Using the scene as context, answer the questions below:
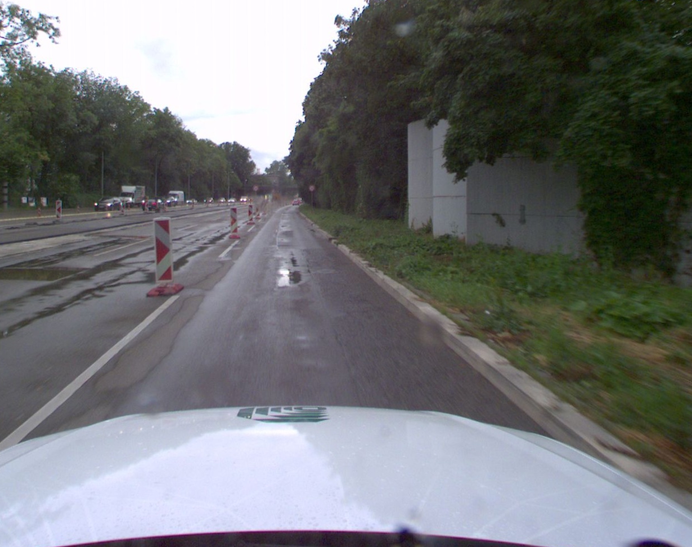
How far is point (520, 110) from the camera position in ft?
35.4

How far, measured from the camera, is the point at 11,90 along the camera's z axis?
39.5 meters

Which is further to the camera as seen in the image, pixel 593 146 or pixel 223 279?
pixel 223 279

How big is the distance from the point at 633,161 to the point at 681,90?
2066 millimetres

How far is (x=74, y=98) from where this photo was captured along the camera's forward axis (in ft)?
198

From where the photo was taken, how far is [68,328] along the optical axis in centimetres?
645

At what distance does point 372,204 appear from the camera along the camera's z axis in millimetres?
32728

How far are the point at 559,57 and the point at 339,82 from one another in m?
10.2

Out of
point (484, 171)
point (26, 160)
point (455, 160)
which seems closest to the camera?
point (455, 160)

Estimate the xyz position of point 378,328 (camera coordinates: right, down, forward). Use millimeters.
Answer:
(333, 623, 6833)

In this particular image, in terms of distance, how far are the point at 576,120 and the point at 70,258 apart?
12213mm

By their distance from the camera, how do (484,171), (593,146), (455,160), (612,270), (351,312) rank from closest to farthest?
(351,312)
(593,146)
(612,270)
(455,160)
(484,171)

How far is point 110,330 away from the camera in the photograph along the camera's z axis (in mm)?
6391

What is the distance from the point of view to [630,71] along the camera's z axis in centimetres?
916

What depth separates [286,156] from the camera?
3043 inches

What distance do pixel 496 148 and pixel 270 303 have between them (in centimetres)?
700

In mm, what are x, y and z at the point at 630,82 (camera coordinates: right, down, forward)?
(4510, -3074, 9156)

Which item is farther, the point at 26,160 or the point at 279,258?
the point at 26,160

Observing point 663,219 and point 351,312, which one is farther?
point 663,219

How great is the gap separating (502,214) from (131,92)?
63.7m

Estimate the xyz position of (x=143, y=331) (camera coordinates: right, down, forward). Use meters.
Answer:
(-2.45, 0.68, 6.40)

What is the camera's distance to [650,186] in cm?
1060

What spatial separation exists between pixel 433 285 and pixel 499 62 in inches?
187
